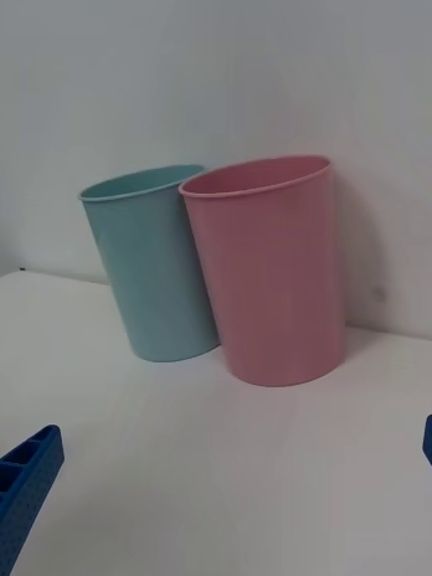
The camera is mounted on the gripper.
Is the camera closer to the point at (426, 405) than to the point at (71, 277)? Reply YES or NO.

YES.

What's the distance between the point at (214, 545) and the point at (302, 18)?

50.9 cm.

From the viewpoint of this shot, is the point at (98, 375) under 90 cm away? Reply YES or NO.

YES.

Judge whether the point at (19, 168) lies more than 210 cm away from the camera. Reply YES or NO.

NO.

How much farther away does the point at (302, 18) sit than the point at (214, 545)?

14.4 cm.

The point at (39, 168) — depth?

94.9 cm.

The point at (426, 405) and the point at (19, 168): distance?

87.6 cm.

